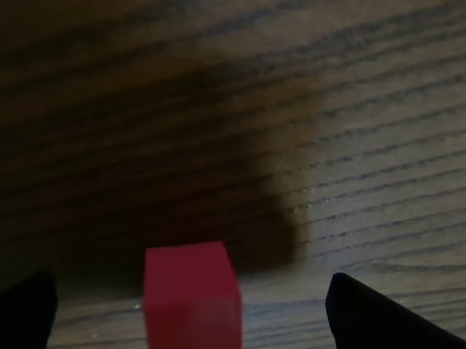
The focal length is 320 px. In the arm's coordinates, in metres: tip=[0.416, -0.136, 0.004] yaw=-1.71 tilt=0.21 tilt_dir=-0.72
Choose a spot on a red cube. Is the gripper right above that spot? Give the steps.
Red cube: at (192, 297)
Spot straight below the gripper: (188, 291)
Offset right in the image ≈ -0.001 m
Offset up in the image ≈ 0.011 m
Image right, in the arm's axes = (cos(yaw), sin(yaw)) = (cos(-1.71), sin(-1.71)) = (-0.139, -0.990)
Image up, in the arm's axes = (-sin(yaw), cos(yaw)) = (0.990, -0.139)
Move = offset right × image right + offset up × image up = -0.001 × (-0.139, -0.990) + 0.011 × (0.990, -0.139) = (0.011, -0.001) m
Target = tip + move = (0.416, -0.136) + (0.011, -0.001) = (0.427, -0.137) m
Length of the move = √(0.011² + (-0.001)²) = 0.011 m
Lined up (within 0.02 m)? 0.011 < 0.02, so yes
